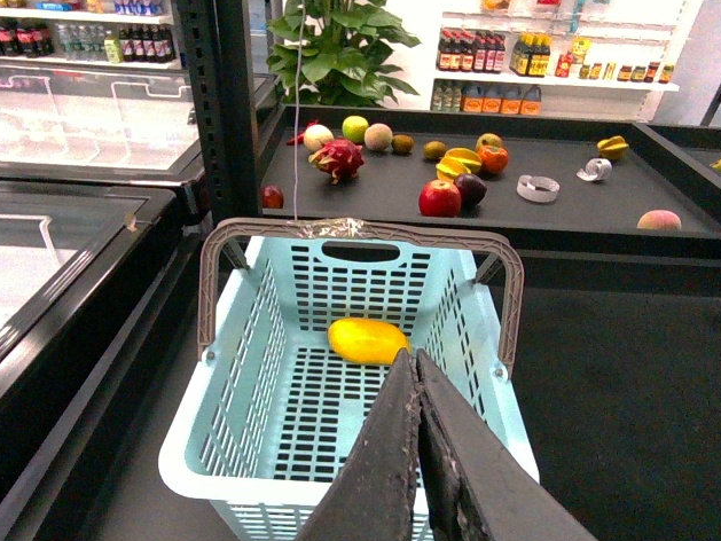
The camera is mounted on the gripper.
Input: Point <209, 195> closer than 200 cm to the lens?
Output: yes
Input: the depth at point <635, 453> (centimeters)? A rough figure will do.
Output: 59 cm
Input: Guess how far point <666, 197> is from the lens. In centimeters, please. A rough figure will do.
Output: 125 cm
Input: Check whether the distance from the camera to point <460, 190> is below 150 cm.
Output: yes
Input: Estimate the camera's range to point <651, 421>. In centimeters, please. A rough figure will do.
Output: 63 cm
